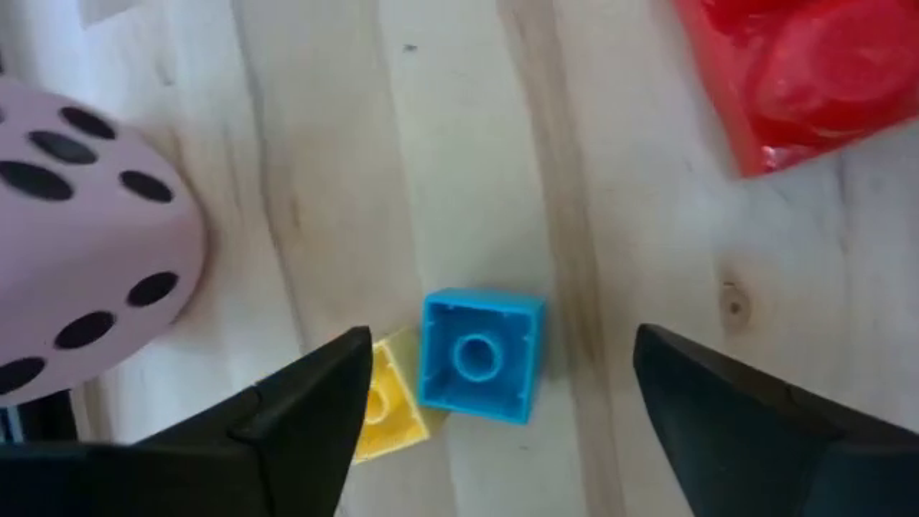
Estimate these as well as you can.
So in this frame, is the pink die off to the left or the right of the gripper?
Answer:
left
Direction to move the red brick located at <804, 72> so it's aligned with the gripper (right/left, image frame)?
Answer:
left
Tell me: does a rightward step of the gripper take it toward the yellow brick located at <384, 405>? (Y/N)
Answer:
N
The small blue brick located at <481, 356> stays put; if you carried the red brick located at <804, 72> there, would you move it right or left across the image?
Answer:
left
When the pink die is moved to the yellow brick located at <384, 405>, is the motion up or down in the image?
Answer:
down
